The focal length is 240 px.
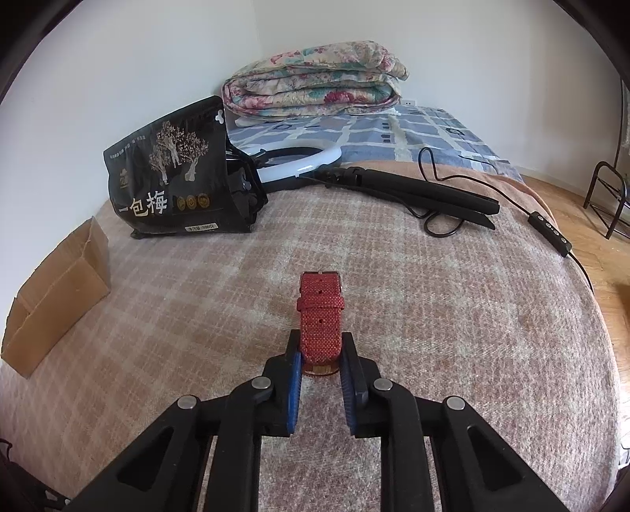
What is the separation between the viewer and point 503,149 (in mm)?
1002

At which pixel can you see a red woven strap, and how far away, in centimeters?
(321, 311), 10.9 centimeters

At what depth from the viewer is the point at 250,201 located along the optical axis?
0.836 feet

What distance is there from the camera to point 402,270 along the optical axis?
186 mm

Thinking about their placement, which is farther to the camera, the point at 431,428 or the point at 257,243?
the point at 257,243

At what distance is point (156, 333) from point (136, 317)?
42mm

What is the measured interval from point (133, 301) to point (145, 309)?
29 mm

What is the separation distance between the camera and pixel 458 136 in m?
0.554

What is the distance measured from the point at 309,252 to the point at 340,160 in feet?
0.719

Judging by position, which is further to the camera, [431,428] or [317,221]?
[317,221]

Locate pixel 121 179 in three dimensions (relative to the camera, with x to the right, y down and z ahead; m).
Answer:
(-0.274, -0.132, 0.238)

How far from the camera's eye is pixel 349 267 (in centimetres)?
19.7

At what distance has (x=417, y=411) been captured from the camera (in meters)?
0.061

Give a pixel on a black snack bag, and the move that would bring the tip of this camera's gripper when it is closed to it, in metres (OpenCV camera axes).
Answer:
[173,177], offset (-0.165, -0.146, 0.097)

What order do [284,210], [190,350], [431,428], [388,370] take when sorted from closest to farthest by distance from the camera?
[431,428], [388,370], [190,350], [284,210]

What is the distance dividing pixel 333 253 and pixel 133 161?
0.931ft

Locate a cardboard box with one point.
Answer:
(59,299)

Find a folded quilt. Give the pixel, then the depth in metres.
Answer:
(315, 79), 0.713 metres

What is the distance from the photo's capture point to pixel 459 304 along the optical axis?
0.154m

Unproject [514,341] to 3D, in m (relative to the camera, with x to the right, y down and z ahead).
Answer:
(0.137, 0.047, 0.122)

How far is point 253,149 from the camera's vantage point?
1.589ft
